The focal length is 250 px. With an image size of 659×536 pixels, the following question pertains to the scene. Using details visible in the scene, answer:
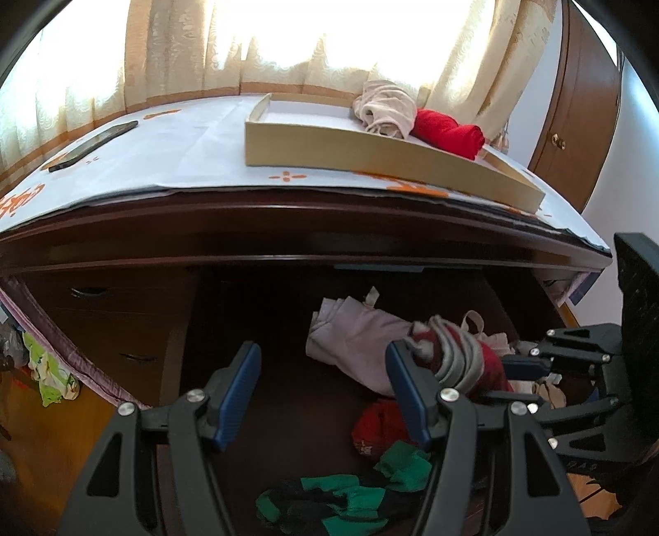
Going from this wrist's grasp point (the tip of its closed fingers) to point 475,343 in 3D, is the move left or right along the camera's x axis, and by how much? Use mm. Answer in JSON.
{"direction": "right", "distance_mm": 86}

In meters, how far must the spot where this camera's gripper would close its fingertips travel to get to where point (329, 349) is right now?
0.09

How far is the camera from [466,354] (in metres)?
0.12

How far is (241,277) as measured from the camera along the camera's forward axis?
0.28m

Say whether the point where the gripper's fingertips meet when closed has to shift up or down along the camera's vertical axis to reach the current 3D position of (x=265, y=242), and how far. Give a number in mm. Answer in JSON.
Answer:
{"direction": "up", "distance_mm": 59}

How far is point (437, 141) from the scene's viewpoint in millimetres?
276

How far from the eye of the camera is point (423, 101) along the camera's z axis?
21.38 inches

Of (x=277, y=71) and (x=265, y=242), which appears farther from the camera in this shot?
(x=277, y=71)

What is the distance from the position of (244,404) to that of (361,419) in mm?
118

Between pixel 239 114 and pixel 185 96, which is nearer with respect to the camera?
pixel 239 114

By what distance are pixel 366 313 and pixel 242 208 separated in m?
0.16

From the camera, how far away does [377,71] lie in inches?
18.30

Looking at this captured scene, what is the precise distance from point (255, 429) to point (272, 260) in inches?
5.21

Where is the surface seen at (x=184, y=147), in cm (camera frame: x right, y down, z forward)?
(-11.7, -11.4, 16.8)

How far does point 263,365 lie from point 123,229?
0.519 ft

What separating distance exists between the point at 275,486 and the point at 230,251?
6.81 inches

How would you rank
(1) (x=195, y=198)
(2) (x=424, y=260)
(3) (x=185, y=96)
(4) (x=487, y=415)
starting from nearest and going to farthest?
(4) (x=487, y=415) < (1) (x=195, y=198) < (2) (x=424, y=260) < (3) (x=185, y=96)

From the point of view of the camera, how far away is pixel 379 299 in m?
0.28

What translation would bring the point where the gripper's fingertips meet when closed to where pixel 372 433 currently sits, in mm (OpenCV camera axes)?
(38, 79, 31)

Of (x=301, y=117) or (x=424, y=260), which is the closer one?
(x=424, y=260)

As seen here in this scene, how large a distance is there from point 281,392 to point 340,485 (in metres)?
0.10

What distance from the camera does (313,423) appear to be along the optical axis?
0.18 meters

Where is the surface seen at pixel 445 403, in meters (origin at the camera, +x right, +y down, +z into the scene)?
(0.041, 0.040, 0.070)

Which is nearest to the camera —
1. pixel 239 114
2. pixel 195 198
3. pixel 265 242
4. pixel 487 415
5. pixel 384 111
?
pixel 487 415

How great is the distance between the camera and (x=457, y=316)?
0.930ft

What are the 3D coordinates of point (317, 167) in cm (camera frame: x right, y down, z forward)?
(-0.3, -7.5, 15.3)

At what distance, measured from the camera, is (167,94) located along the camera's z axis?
16.44 inches
